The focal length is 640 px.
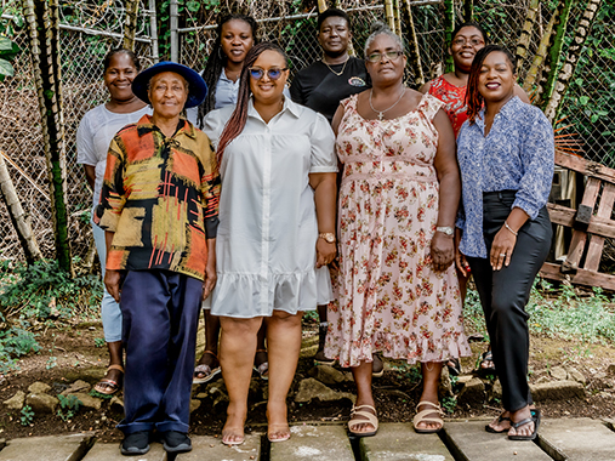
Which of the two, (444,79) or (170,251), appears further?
(444,79)

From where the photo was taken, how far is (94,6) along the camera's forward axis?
6.44 metres

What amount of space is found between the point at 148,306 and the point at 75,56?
4.33m

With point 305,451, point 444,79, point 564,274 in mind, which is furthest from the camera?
point 564,274

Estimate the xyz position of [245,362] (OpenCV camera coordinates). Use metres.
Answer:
(-0.28, 0.61, 2.94)

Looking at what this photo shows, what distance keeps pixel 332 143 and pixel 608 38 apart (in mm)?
4656

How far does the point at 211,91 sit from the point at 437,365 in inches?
74.9

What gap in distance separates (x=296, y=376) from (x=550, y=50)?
109 inches

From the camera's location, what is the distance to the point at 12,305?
4.75 meters

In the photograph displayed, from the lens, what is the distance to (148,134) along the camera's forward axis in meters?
2.88

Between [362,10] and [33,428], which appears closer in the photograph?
[33,428]

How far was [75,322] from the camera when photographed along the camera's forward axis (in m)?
4.92

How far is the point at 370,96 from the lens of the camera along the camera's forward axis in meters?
3.08

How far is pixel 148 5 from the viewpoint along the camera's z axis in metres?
6.56

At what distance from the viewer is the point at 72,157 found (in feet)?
20.7

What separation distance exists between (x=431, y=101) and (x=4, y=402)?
2.73 metres

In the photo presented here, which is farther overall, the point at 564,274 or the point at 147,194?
the point at 564,274

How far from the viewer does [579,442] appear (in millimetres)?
2810

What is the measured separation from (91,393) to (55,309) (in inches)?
63.6

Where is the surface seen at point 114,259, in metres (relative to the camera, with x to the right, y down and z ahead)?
(-0.85, 0.13, 2.82)

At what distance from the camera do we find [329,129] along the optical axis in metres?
3.01

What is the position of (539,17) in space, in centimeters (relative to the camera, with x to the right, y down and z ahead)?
(222, -204, 613)

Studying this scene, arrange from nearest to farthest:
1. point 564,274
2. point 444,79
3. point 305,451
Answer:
point 305,451 < point 444,79 < point 564,274
